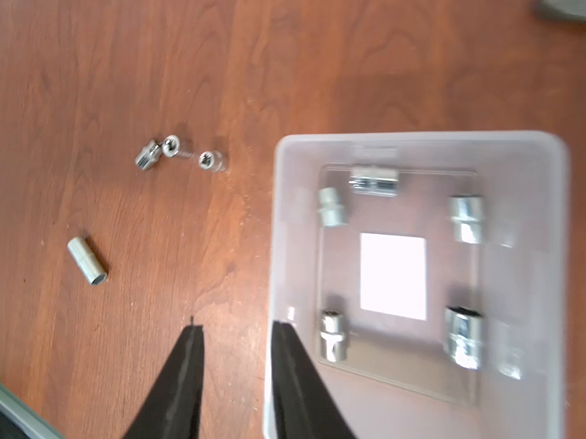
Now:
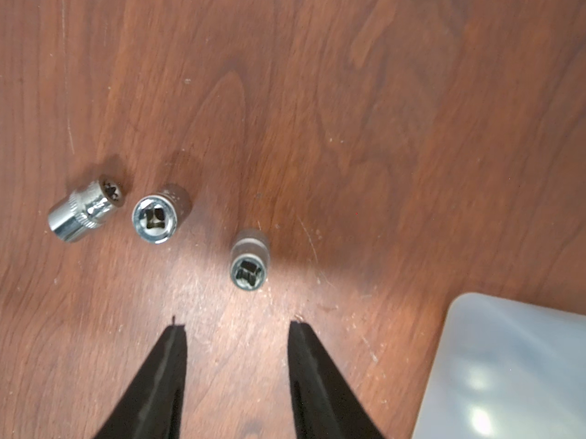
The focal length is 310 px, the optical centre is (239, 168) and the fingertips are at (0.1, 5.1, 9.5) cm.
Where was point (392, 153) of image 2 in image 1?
[278, 100]
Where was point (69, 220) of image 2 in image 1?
[142, 158]
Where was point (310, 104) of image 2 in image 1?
[239, 87]
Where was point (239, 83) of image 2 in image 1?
[209, 87]
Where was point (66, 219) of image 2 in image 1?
[141, 158]
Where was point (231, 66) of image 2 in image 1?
[204, 81]
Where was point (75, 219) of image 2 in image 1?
[144, 158]
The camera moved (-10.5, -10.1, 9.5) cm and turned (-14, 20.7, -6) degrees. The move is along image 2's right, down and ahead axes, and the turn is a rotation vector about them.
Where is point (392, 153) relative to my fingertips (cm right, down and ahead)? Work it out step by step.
In image 1: (278, 100)
Lens distortion: small
Without the rotation = (278, 100) rotated by (14, -20.7, 6) degrees = (175, 11)
Disparity in x = 175 − 392 = -217 px
Pixels from centre = 175 − 239 = -64 px
Depth = (focal length × move right − pixels from centre × move ahead) / disparity = (310 × (-10.5) − (-64) × 9.5) / (-217) = (-3255 − (-608)) / (-217) = -2647 / (-217) = 12.2 cm
Right of the camera = (x − centre x) × depth / focal length = (392 − 239) × 12.2 / 310 = 6.0 cm
Down from the camera = (y − centre y) × depth / focal length = (153 − 168) × 12.2 / 310 = -0.6 cm
From the fingertips = (right, down, depth) − fingertips = (6.0, -0.6, 12.2) − (0.1, 5.1, 9.5) = (5.9, -5.7, 2.7) cm
Would the fingertips close on that exact spot? no
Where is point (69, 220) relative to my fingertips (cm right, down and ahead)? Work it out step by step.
In image 1: (142, 158)
Lens distortion: small
Without the rotation = (142, 158) rotated by (14, -20.7, 6) degrees = (-7, 48)
Disparity in y = 48 − 220 = -172 px
Pixels from centre = 48 − 168 = -120 px
Depth = (focal length × move down − pixels from centre × move ahead) / disparity = (310 × (-10.1) − (-120) × 9.5) / (-172) = (-3131 − (-1140)) / (-172) = -1991 / (-172) = 11.6 cm
Right of the camera ≈ -6.3 cm
Down from the camera ≈ 1.8 cm
From the fingertips = (right, down, depth) − fingertips = (-6.3, 1.8, 11.6) − (0.1, 5.1, 9.5) = (-6.4, -3.3, 2.1) cm
Would the fingertips close on that exact spot? no
